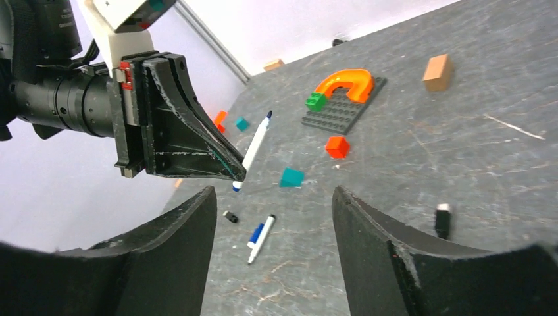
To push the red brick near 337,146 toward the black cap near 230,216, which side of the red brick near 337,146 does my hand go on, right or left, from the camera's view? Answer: right
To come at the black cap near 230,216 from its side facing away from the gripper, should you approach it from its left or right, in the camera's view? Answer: left
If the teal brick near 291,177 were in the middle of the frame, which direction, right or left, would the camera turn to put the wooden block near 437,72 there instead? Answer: right
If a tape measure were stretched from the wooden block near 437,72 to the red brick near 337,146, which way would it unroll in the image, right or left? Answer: left
